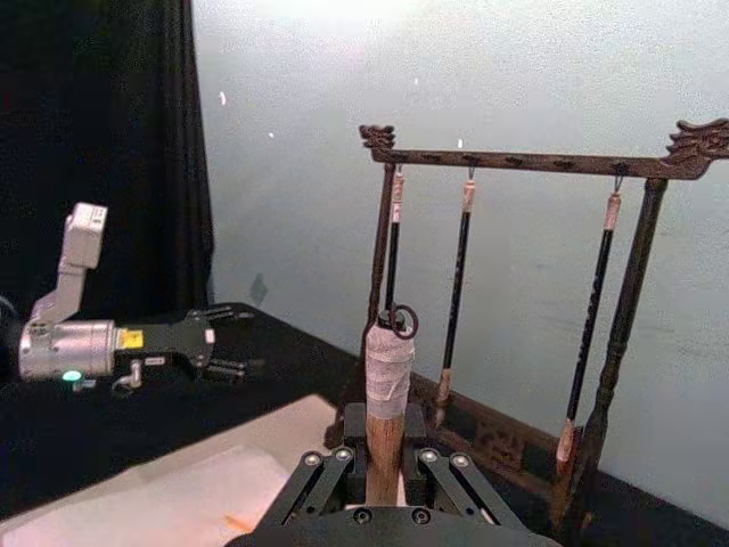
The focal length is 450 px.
I'm trying to figure out if point (287, 507) or point (245, 255) is closer to the camera. Which?
Answer:
point (287, 507)
I'm trying to figure out if point (224, 222) or point (589, 290) is closer to the camera. Which?
Answer:
point (589, 290)
I'm trying to figure out if point (145, 452) or point (313, 106) is closer to the camera. Which?
Answer:
point (145, 452)
